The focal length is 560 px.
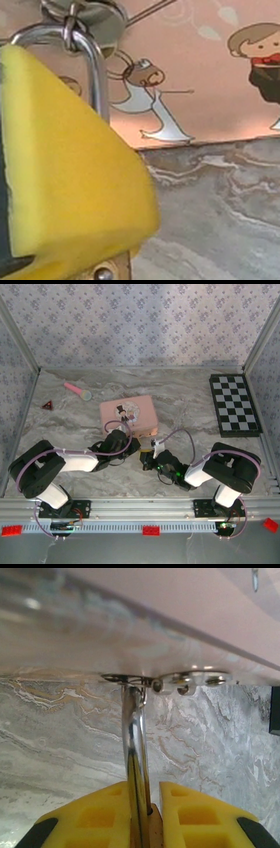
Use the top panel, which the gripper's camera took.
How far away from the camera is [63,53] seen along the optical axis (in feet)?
0.48

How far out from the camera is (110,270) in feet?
0.31

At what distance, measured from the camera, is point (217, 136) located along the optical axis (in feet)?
0.55

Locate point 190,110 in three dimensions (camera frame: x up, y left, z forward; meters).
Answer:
(0.008, -0.013, 0.159)

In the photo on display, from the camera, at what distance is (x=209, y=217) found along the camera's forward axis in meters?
0.16

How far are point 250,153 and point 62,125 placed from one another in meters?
0.09

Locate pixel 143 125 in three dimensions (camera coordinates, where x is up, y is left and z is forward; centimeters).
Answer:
(0.4, -0.1, 16.9)

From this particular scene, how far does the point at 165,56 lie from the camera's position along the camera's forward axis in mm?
143

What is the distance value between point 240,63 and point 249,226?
4.2 centimetres

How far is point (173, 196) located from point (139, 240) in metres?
0.07

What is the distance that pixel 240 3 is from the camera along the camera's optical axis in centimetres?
12.5

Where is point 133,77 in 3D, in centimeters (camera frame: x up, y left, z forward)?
(1.6, 0.2, 15.1)

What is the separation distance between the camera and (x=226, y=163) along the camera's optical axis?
0.540 feet

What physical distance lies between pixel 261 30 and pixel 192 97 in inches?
1.19

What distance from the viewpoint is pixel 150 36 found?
0.452 feet

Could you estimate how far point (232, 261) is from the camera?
0.14 metres
